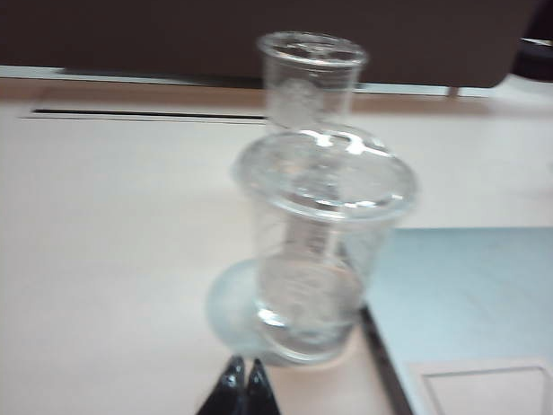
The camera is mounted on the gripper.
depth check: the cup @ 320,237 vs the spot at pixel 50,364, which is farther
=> The spot at pixel 50,364
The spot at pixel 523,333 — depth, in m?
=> 0.266m
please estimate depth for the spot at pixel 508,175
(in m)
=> 0.513m
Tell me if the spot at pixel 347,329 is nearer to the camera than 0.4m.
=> Yes
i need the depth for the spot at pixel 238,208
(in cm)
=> 39.7cm
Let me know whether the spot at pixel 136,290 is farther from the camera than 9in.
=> Yes
